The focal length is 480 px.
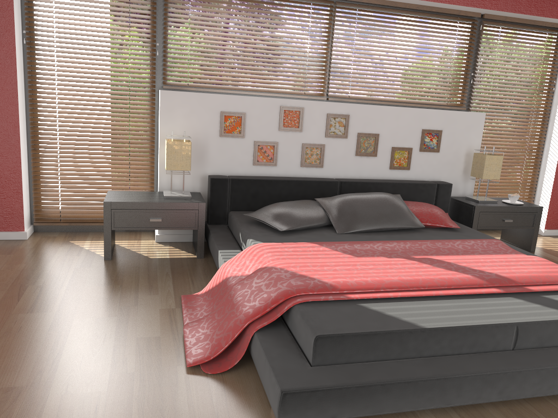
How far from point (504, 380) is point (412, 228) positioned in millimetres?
1697

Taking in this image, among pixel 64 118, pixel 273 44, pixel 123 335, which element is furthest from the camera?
pixel 273 44

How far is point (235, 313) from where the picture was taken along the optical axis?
224cm

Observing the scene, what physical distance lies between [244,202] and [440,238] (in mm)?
1501

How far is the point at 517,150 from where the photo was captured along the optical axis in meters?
4.95

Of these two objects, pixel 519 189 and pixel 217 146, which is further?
pixel 519 189

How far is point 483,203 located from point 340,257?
209 centimetres

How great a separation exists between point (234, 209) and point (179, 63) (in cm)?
129

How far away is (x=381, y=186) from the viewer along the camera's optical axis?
4112 mm

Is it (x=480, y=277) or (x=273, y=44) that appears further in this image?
(x=273, y=44)

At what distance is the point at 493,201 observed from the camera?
4291 mm

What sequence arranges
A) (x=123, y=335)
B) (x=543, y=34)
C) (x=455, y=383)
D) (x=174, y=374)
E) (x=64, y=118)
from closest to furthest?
(x=455, y=383)
(x=174, y=374)
(x=123, y=335)
(x=64, y=118)
(x=543, y=34)

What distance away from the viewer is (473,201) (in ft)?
14.2

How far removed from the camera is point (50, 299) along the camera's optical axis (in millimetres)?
2718

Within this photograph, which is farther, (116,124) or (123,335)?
(116,124)

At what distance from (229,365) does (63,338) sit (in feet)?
2.76

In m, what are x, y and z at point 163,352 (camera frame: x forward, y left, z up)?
(2.24, 0.54, -0.67)

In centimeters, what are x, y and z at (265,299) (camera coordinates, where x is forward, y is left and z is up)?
(219, 6, -41)

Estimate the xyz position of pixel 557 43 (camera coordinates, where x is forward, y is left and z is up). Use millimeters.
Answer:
(4760, -2740, 1634)

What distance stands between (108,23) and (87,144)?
955 mm

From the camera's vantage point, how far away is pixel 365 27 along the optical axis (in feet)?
14.0

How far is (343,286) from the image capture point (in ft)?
7.37

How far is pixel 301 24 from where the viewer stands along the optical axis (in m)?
4.10
